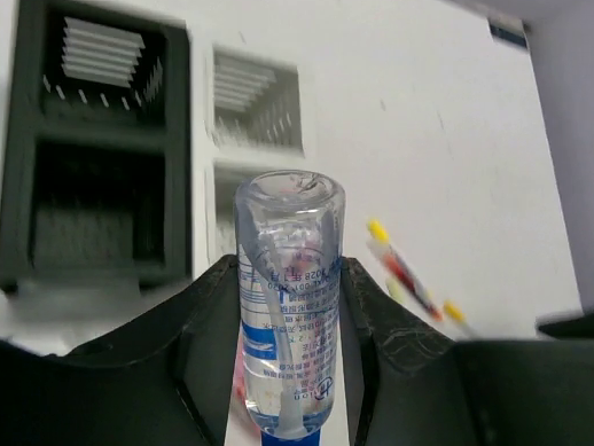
Looking from the camera, how much further away is the black box @ (17, 166) than the tube @ (287, 328)?
1. 0.121 m
2. 0.200 m
-> 1
Ranking the surface at (158, 342) and the joined white box @ (255, 122) by distance from the camera, which comes out farther?
1. the surface at (158, 342)
2. the joined white box @ (255, 122)
-> 2
how far away is the surface at (193, 218) from the camera in this shot
1. 0.304 m
2. 0.513 m
-> 1
How far away does the surface at (555, 79) sit from the point where this was shot?
1. 0.832 m
2. 0.513 m
-> 1
